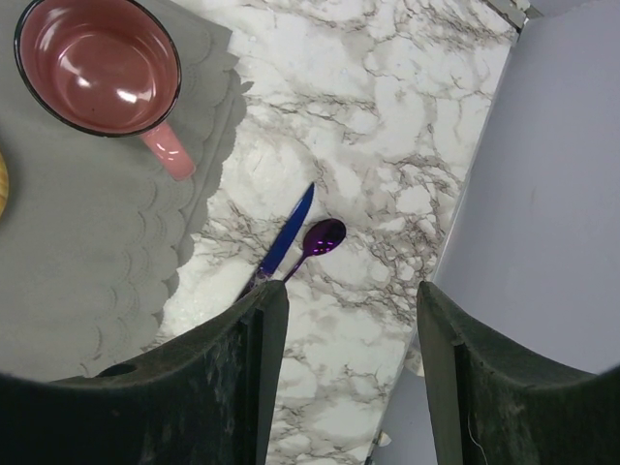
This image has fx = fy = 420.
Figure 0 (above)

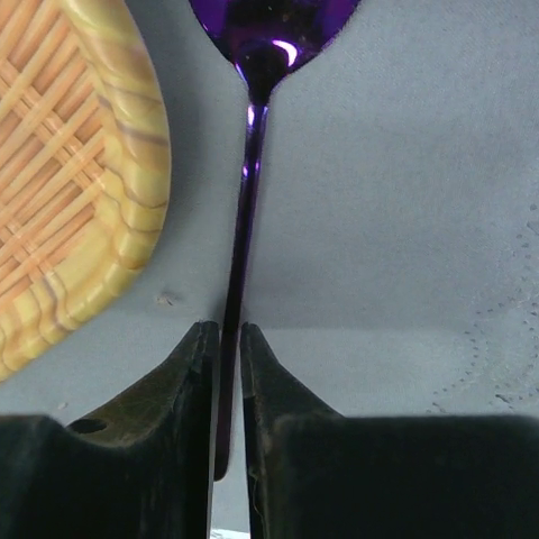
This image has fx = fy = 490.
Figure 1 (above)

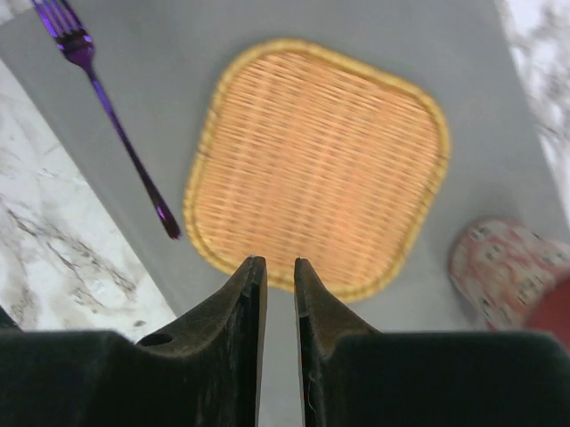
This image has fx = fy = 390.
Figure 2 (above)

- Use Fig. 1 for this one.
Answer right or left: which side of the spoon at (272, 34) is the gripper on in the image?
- left
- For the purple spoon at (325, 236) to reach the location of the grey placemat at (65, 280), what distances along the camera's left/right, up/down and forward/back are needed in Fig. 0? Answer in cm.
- left 21.9 cm, down 3.8 cm and back 10.5 cm
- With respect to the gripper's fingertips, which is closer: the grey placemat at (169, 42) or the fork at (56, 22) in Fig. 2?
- the grey placemat
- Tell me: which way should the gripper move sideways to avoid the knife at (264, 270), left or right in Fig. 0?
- right
